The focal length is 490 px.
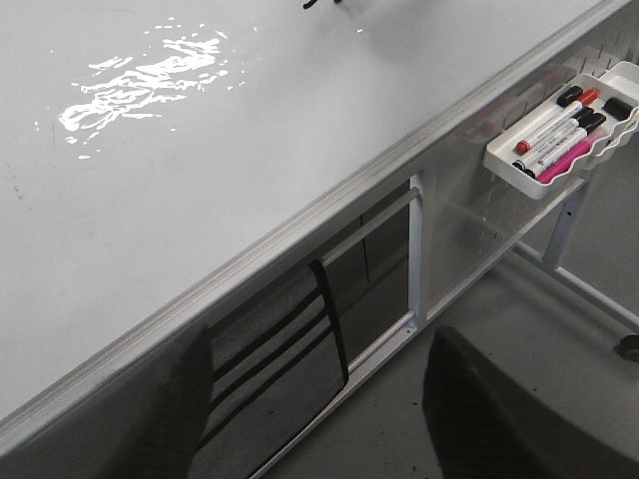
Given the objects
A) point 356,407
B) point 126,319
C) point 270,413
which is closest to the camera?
point 126,319

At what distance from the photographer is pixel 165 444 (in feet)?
0.27

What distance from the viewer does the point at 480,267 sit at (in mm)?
789

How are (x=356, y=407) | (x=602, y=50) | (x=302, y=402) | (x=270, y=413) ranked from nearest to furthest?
1. (x=270, y=413)
2. (x=302, y=402)
3. (x=602, y=50)
4. (x=356, y=407)

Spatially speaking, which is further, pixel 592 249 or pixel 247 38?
pixel 592 249

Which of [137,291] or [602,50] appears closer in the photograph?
[137,291]

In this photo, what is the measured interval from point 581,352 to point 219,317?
1005 millimetres

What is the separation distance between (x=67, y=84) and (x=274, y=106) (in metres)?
0.13

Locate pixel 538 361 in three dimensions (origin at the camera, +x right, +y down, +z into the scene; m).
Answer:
(0.482, 0.313, 1.095)

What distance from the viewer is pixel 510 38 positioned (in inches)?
17.19

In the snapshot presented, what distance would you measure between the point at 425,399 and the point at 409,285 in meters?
0.56

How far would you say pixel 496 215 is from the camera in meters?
0.71

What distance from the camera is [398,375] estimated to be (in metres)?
1.11

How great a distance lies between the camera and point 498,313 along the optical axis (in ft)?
3.87

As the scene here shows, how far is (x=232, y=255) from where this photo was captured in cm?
34.1

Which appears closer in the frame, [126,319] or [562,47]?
[126,319]

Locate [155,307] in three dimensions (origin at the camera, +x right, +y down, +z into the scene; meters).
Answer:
(-0.107, 0.057, 0.320)

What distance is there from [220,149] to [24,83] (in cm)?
11.4

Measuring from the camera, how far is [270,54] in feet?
1.10

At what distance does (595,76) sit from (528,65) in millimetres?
302

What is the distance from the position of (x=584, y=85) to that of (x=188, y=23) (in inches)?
20.87

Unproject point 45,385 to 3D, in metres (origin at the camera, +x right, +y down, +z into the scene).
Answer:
(-0.164, 0.099, 0.296)

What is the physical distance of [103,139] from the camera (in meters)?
0.30
